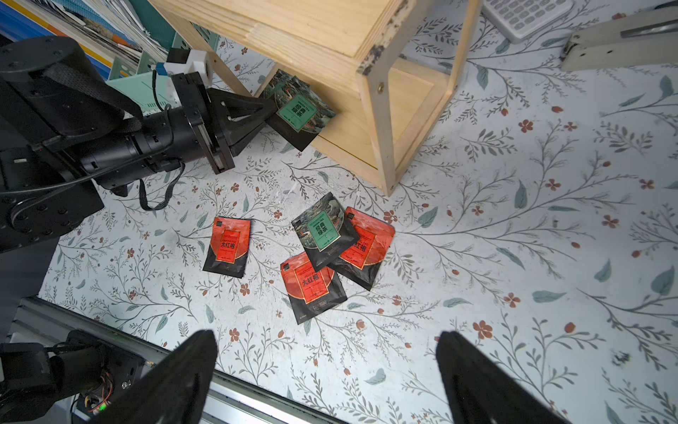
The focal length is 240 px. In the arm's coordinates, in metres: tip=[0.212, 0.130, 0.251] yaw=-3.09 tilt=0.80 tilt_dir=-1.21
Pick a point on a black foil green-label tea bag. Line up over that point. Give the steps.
Black foil green-label tea bag: pixel (326, 233)
Where the gripper would land: (384, 303)
Gap right in the image ≈ -0.080 m
Gap up in the image ≈ 0.089 m
Image right, in the arm's axes = (cos(yaw), sin(yaw)) = (cos(-3.09), sin(-3.09)) = (-0.999, -0.052)
Image up, in the arm's axes = (-sin(yaw), cos(yaw)) = (0.052, -0.999)
Move = gap right * image right + gap up * image up = -0.080 * (-0.999, -0.052) + 0.089 * (0.052, -0.999) = (0.085, -0.085) m
Target = tip + move = (0.212, 0.130) + (0.085, -0.085) = (0.297, 0.045) m
Distance to move = sqrt(0.085^2 + (-0.085)^2) = 0.120 m
Already lined up (within 0.02 m)? 0.120 >= 0.02, so no
